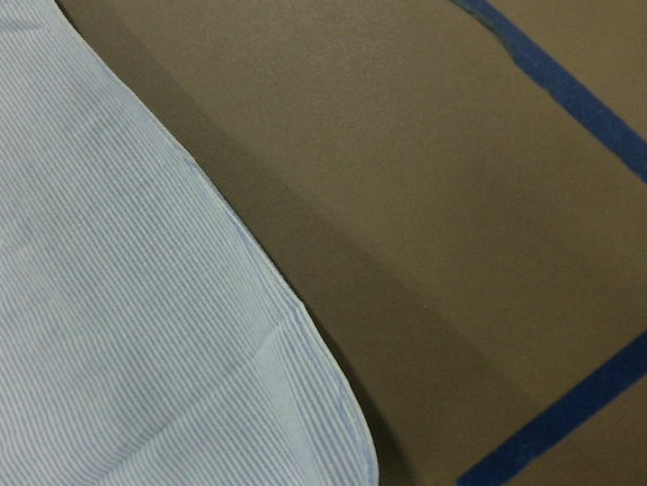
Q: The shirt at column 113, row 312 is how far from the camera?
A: around 222 mm
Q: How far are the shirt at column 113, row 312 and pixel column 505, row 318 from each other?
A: around 159 mm
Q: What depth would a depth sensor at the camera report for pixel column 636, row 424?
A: around 164 mm
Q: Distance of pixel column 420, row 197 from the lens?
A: around 194 mm
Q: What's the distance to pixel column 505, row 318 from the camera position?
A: around 180 mm
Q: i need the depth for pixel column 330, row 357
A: around 191 mm
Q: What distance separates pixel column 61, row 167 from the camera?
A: around 240 mm
